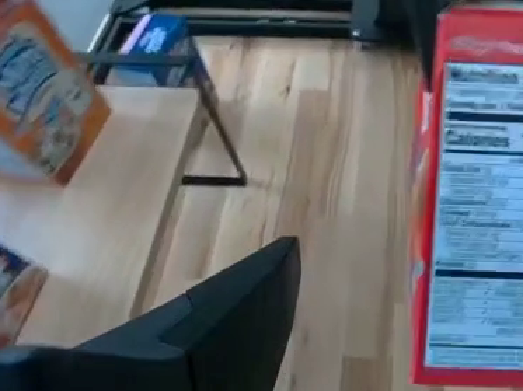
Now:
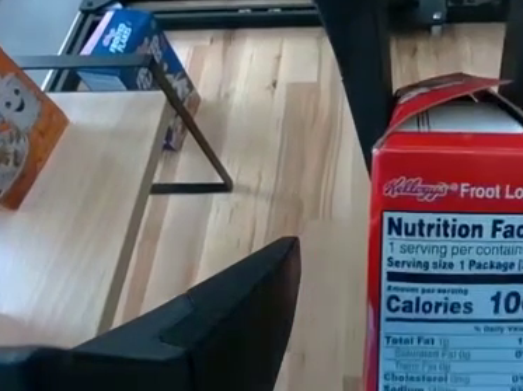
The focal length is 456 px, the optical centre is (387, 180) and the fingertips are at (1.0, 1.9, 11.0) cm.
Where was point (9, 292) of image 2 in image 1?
[61, 255]
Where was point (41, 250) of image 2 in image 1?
[87, 222]
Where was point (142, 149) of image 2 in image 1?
[176, 139]
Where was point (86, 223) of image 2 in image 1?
[126, 202]
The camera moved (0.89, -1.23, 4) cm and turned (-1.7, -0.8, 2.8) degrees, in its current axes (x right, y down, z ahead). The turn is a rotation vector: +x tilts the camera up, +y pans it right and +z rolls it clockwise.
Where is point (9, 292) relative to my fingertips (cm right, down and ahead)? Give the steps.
Same point in image 1: (61, 255)
Lens distortion: small
Without the rotation = (61, 255) rotated by (1.7, 0.8, -2.8) degrees = (76, 256)
Shift in x = 76 - 9 = 67 px
Pixels from centre = 76 - 387 = -311 px
Depth = (focal length * move right - pixels from centre * move ahead) / shift = (456 * 0.89 - (-311) * 4) / 67 = (405.84 - (-1244)) / 67 = 1649.84 / 67 = 24.6 cm
Right of the camera ~ -20.7 cm
Down from the camera ~ 6.1 cm
Offset = (right, down, depth) - fingertips = (-20.7, 6.1, 24.6) - (1.0, 1.9, 11.0) = (-21.7, 4.2, 13.6) cm
Between the fingers? no
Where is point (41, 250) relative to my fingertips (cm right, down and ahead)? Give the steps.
Same point in image 1: (87, 222)
Lens distortion: small
Without the rotation = (87, 222) rotated by (1.7, 0.8, -2.8) degrees = (99, 222)
Shift in x = 99 - 41 = 58 px
Pixels from centre = 99 - 387 = -288 px
Depth = (focal length * move right - pixels from centre * move ahead) / shift = (456 * 0.89 - (-288) * 4) / 58 = (405.84 - (-1152)) / 58 = 1557.84 / 58 = 26.9 cm
Right of the camera ~ -20.7 cm
Down from the camera ~ 4.2 cm
Offset = (right, down, depth) - fingertips = (-20.7, 4.2, 26.9) - (1.0, 1.9, 11.0) = (-21.7, 2.3, 15.9) cm
Between the fingers? no
